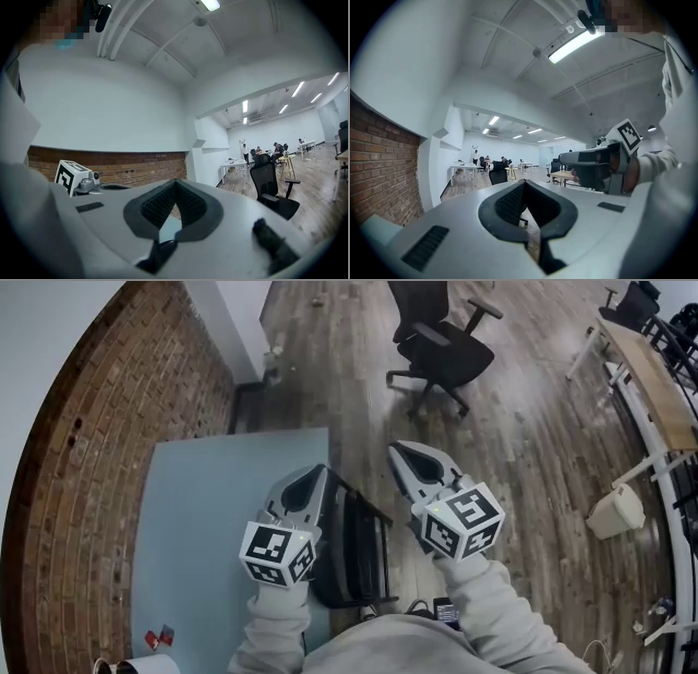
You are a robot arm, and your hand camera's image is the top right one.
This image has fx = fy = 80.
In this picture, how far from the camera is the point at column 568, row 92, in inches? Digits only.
95.6
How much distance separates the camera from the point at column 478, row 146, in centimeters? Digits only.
576.2
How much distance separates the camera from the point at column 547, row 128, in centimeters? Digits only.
256.8
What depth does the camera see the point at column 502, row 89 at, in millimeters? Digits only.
1739
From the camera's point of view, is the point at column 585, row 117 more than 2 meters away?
Yes.
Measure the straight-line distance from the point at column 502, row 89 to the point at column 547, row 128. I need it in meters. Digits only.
1.718
